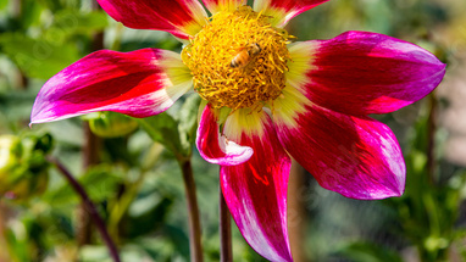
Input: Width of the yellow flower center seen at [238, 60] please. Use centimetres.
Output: 3.1 cm.
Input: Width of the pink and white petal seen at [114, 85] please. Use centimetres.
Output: 1.9 cm.
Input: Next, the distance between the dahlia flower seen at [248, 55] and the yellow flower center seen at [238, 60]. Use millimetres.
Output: 4 mm.
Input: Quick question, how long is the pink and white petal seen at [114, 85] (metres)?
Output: 0.047 m.
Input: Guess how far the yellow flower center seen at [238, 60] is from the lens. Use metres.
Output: 0.280 m.
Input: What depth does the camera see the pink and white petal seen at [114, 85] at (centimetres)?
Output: 27.2 cm.
